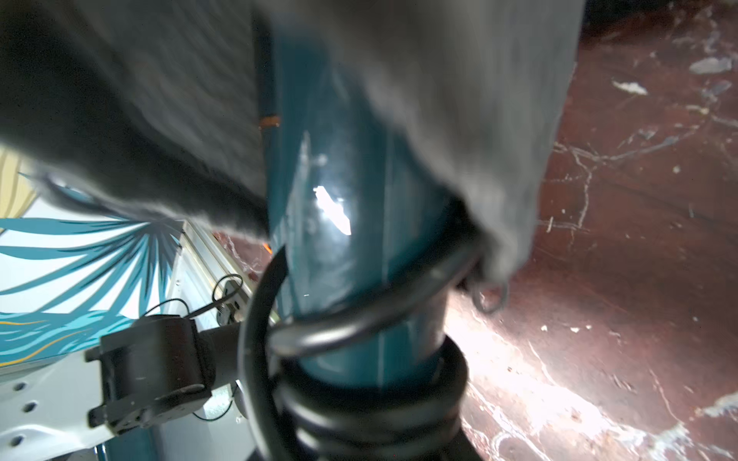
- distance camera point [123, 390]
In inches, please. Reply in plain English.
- Point [123, 390] sits 8.2 in from the camera.
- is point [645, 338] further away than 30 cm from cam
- no
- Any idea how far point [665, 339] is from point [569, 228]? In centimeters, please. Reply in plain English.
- Between point [665, 339] and point [569, 228], the distance is 6.5 cm.
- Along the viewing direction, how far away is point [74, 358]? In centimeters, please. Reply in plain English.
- Measured from the camera, point [74, 358] is 20.9 cm away.
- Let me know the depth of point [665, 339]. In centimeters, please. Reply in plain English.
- From where the picture was taken, point [665, 339] is about 13.3 cm away.
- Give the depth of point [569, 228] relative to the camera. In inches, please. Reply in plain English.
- Point [569, 228] lies at roughly 6.2 in from the camera.
